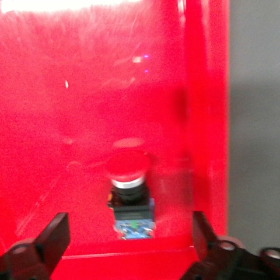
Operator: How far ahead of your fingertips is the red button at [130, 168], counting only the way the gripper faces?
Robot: about 1.1 in
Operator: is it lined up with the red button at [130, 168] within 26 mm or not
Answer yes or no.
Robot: no
